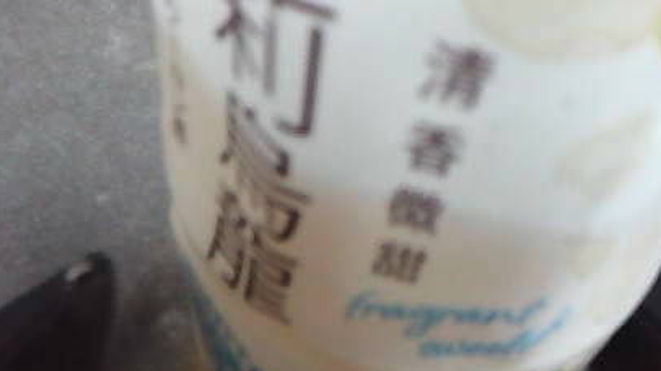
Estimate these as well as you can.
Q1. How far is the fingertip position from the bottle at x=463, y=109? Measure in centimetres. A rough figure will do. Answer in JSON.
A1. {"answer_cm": 8}

